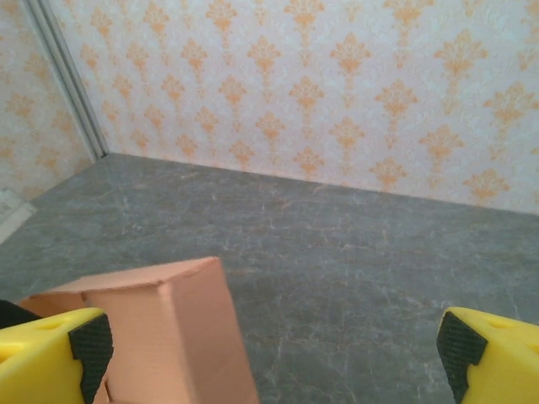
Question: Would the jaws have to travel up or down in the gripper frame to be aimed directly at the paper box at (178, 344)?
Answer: down

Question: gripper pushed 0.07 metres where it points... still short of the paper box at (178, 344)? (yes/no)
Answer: no

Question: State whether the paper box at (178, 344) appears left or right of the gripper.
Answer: left

